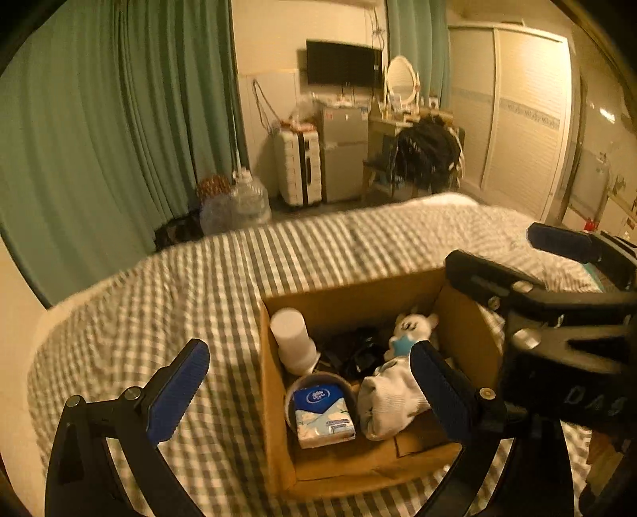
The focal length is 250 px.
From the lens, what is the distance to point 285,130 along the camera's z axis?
158.6 cm

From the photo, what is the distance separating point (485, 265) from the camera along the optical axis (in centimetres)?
8.5

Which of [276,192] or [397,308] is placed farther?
[276,192]

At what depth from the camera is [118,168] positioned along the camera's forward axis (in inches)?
44.20

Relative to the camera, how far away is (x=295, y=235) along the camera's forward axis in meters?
0.437

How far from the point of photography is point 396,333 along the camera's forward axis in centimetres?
25.8

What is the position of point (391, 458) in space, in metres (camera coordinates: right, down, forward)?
(0.091, 0.203, 0.199)

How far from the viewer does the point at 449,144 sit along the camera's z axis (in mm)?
1065

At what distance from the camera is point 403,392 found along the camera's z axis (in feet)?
0.665

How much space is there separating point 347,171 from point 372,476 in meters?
1.960

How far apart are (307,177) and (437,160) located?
3.157ft

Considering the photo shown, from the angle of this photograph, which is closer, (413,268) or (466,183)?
(413,268)

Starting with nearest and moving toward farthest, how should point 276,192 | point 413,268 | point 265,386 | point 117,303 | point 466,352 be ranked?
point 265,386 < point 466,352 < point 117,303 < point 413,268 < point 276,192

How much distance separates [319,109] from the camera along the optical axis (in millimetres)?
1557

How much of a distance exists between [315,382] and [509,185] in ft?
8.646

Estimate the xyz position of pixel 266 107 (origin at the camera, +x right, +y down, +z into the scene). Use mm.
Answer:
(-351, -1351, 1659)

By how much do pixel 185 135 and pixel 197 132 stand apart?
103 mm

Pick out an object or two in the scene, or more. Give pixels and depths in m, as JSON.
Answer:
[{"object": "bed", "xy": [159, 302], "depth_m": 0.298}]
